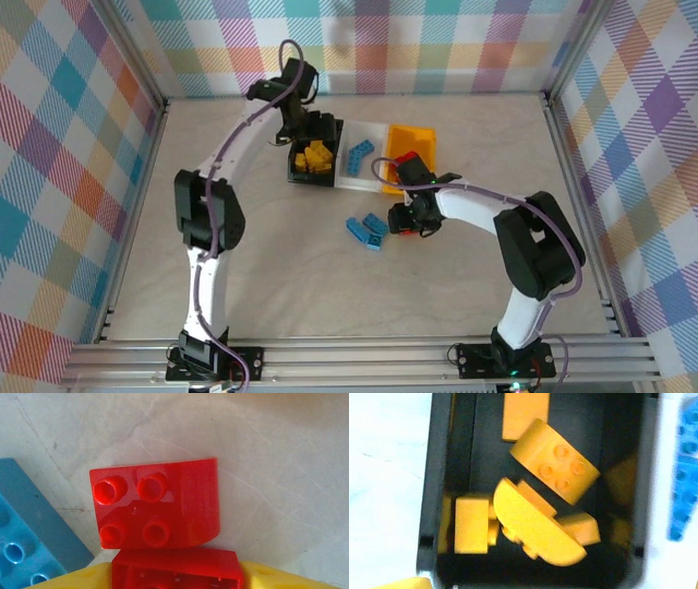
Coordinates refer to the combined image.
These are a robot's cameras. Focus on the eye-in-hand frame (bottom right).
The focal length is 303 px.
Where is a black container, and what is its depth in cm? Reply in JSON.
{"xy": [435, 446], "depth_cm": 14.9}
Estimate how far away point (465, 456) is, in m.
0.202
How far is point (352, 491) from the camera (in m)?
0.216
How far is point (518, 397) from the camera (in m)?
0.214
